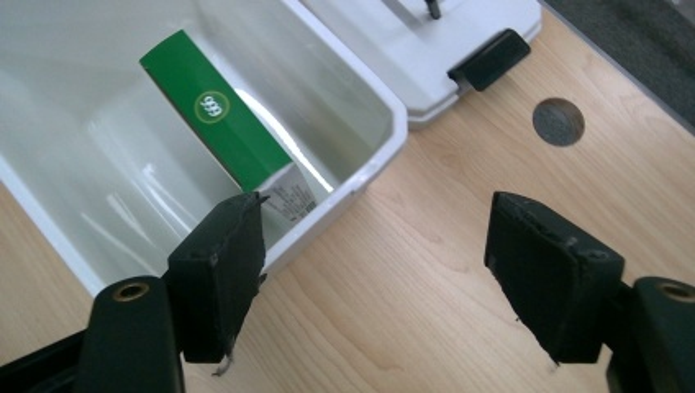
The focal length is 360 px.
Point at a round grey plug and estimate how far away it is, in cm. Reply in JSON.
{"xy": [559, 121], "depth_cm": 33.0}
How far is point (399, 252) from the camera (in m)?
0.30
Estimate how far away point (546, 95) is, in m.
0.33
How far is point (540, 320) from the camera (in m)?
0.08
